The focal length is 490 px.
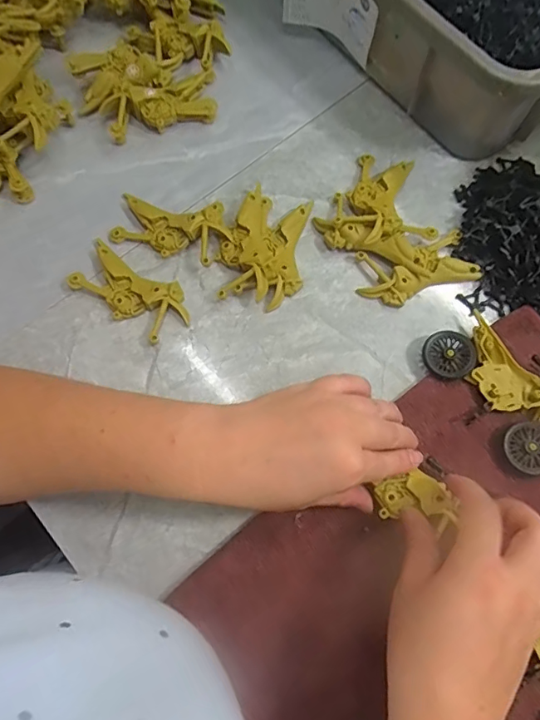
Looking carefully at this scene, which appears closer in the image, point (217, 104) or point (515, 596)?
point (515, 596)

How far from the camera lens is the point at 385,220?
0.394 m

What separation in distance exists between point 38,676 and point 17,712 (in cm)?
1.5

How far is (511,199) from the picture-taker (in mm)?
397

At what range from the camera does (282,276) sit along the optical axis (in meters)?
0.388

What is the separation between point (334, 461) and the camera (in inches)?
10.46

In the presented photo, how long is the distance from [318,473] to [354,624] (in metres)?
0.114

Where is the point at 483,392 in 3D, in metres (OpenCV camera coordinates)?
(0.156, 0.023, 0.357)

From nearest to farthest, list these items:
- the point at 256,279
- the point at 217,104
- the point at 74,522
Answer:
the point at 74,522 < the point at 256,279 < the point at 217,104

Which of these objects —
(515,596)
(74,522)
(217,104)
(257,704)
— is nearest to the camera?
(515,596)

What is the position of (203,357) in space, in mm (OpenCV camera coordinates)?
(-51, -2, 374)

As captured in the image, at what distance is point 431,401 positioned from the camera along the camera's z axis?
359 mm

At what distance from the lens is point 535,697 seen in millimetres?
297

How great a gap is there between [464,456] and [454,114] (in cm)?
28.5

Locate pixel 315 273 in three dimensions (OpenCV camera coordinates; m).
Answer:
(0.037, -0.071, 0.402)

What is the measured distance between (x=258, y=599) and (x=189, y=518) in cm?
7.0

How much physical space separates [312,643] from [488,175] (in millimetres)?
397

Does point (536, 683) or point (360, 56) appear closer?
point (536, 683)

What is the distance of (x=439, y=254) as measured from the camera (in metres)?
0.403

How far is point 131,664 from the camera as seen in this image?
0.227 metres

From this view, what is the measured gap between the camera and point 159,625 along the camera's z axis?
0.256 m

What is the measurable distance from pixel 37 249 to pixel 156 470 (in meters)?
0.247

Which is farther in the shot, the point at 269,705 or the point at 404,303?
the point at 404,303
